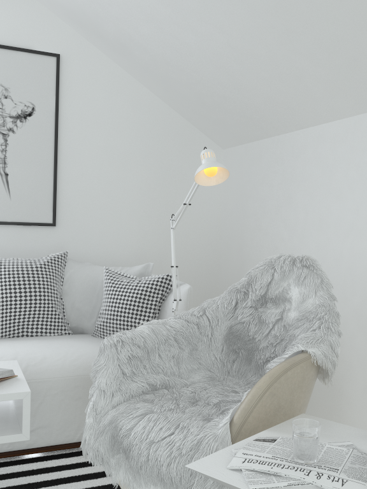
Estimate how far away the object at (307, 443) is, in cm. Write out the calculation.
Edge pixels: (306, 418), (303, 462)
Actual span ≈ 10.4 cm
Span in the image = √((306 - 303)² + (462 - 418)²) = 44 px
Focal length ≈ 570 px
Distance from the camera = focal length · actual span / span in the image = 570 · 10.4 / 44 = 134.7 cm
